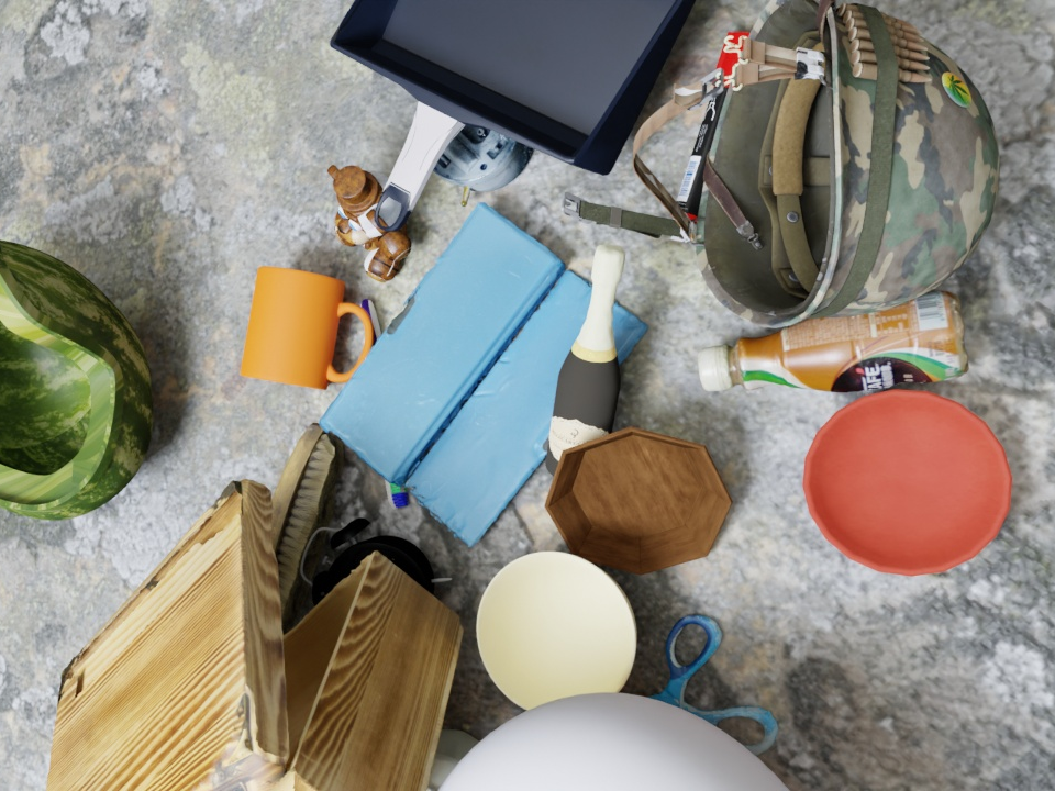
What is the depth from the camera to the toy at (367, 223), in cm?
84.1
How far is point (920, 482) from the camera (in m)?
0.658
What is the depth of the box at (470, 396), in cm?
81.9
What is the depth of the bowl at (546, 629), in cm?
75.3
